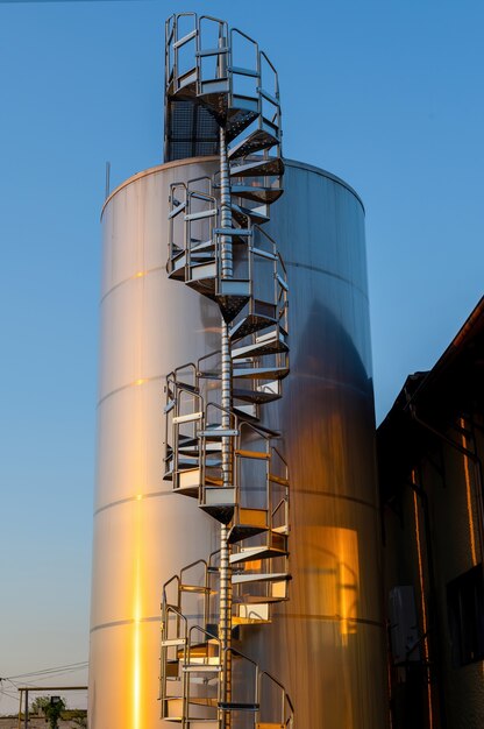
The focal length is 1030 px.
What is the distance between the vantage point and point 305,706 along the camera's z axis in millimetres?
12180

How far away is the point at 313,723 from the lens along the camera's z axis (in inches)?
478

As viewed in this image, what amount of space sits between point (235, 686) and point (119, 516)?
9.18 ft

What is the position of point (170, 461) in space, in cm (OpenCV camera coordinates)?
(-87, 118, 1252)

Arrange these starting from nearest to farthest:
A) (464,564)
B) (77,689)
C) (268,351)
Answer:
(268,351), (464,564), (77,689)

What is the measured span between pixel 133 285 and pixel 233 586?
175 inches

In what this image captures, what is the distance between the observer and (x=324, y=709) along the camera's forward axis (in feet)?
40.4

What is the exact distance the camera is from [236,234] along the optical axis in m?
12.2

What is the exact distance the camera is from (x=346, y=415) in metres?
14.0

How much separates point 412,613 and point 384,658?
3971 mm

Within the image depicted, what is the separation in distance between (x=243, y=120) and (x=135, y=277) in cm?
275

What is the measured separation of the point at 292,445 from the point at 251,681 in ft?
9.67

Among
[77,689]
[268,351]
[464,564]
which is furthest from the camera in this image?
[77,689]

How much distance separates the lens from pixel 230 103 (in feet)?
41.1

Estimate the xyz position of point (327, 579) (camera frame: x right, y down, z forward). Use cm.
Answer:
(107, 269, 1291)

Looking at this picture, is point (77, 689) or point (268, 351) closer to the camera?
point (268, 351)

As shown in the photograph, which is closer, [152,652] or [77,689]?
[152,652]

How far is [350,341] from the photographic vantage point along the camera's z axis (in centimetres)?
1441

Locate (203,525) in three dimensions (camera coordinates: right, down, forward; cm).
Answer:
(-48, 199, 1275)

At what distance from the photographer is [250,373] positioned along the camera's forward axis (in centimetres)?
1253

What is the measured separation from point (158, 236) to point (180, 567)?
14.8 ft

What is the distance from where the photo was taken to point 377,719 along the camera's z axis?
13.0 meters

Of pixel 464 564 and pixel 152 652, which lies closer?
pixel 152 652
